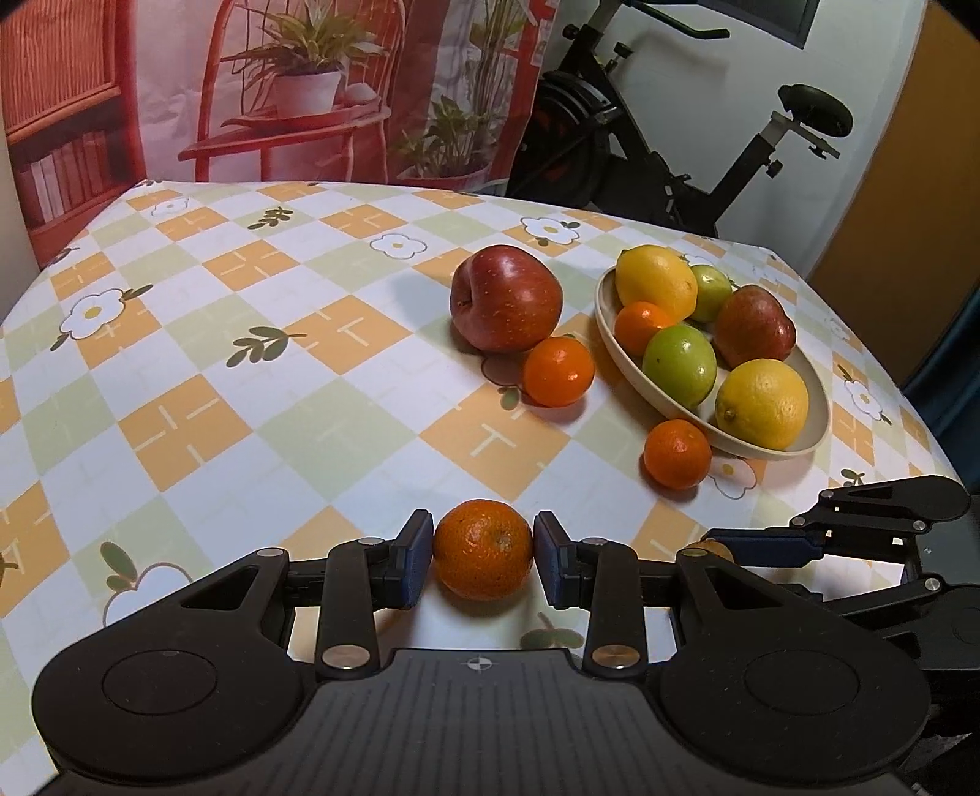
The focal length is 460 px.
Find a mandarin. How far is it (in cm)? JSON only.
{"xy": [483, 549], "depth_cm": 14.0}
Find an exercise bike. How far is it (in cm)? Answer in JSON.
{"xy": [653, 183], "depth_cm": 104.9}
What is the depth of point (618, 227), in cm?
45.3
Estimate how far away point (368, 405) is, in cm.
22.3
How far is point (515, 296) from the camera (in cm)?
22.3
